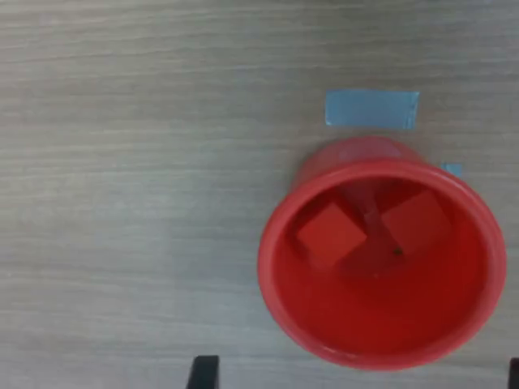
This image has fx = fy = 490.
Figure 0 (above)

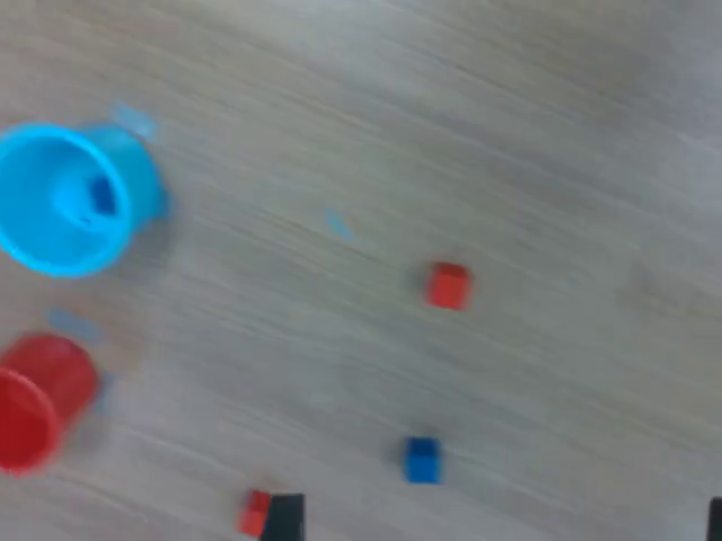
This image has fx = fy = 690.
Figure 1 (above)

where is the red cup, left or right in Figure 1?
Left.
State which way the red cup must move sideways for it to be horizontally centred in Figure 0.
Left.
